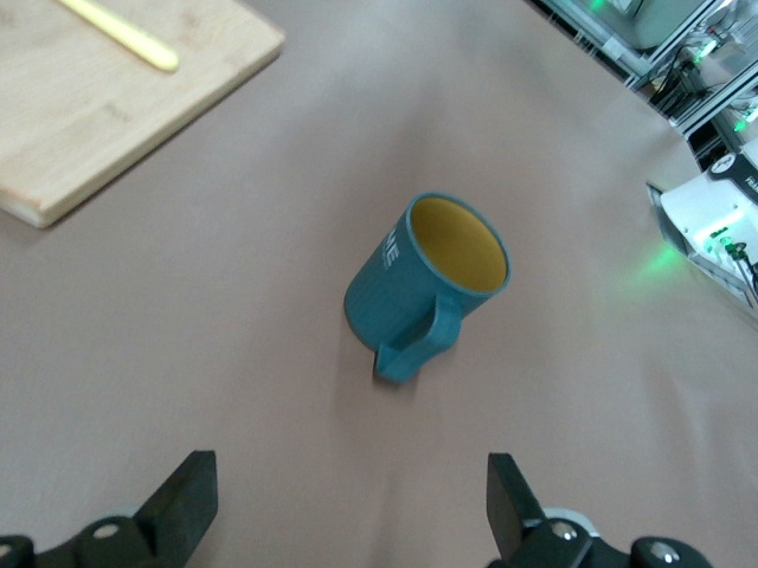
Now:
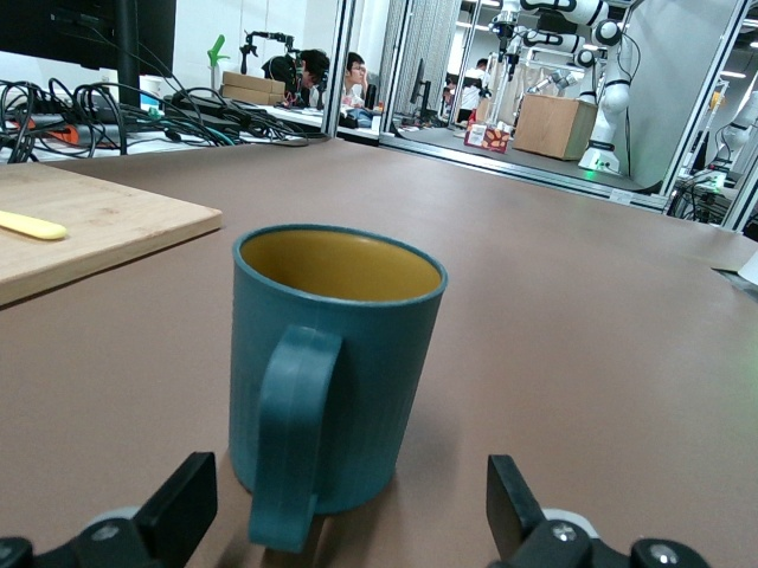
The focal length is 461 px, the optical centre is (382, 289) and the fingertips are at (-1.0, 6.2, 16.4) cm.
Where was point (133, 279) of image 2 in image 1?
[222, 128]
